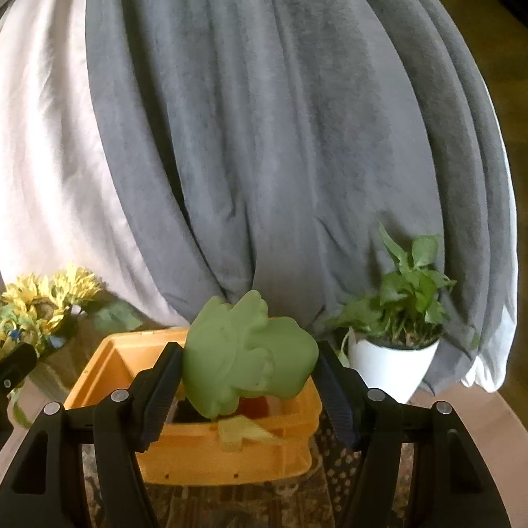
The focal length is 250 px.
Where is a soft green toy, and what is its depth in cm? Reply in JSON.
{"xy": [243, 362], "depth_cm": 9.3}
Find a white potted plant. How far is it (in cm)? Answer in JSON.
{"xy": [393, 349], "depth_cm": 25.0}
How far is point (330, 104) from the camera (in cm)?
29.9
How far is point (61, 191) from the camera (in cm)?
32.4
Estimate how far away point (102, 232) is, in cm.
39.8
